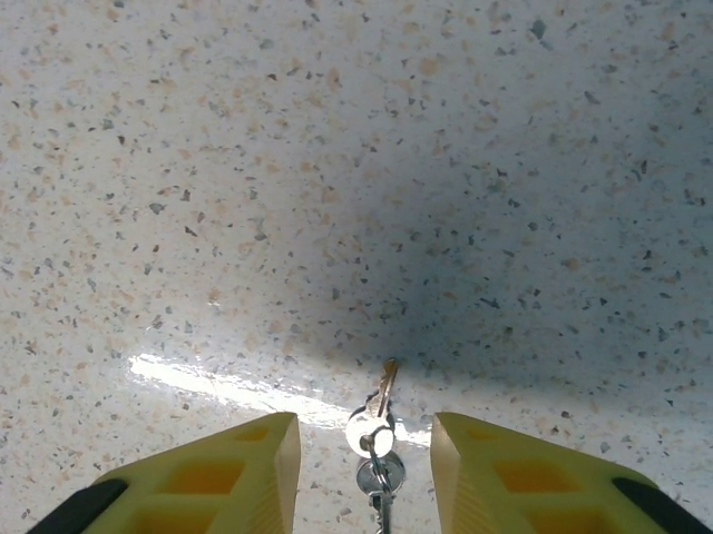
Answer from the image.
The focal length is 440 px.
Relative to the camera, the key seen at (380, 417) sits at a depth of 126 mm.
Relative to the camera, the spot at pixel (622, 162) sits at a depth of 107 mm.
Relative to the camera, the spot at pixel (477, 318) sits at a depth of 118 mm.
